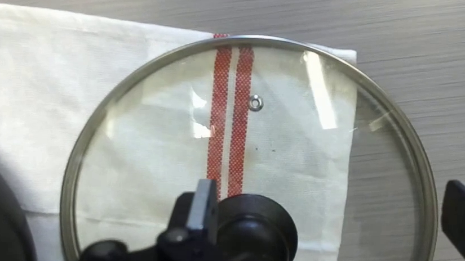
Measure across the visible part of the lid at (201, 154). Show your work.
Actual size ~ 23.2 cm
Opposite edges: (76, 143), (431, 175)
Size in the image = sqrt((431 - 76)**2 + (175 - 143)**2) = 356 px
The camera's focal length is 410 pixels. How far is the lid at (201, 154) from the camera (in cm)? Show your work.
Depth = focal length * actual size / size in the image = 410 * 23.2 / 356 = 26.7 cm
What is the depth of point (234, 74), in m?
0.263
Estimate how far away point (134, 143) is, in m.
0.274
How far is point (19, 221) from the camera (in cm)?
26.2
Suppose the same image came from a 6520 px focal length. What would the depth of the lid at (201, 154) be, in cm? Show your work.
Depth = focal length * actual size / size in the image = 6520 * 23.2 / 356 = 424.9 cm
